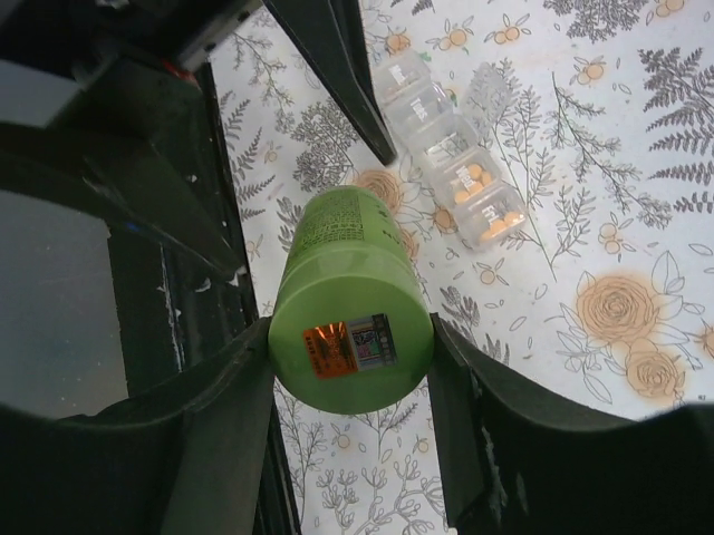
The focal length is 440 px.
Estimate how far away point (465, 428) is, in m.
0.098
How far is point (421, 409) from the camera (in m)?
0.288
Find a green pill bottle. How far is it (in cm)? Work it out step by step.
Position in the image: (350, 339)
Opposite edges: (270, 329), (415, 278)
Size in the image = √((415 - 270)² + (329 - 278)²) = 154 px
True size ≈ 4.5 cm
Depth = focal length × true size / size in the image = 440 × 4.5 / 154 = 12.9 cm
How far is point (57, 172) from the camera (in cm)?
15.3
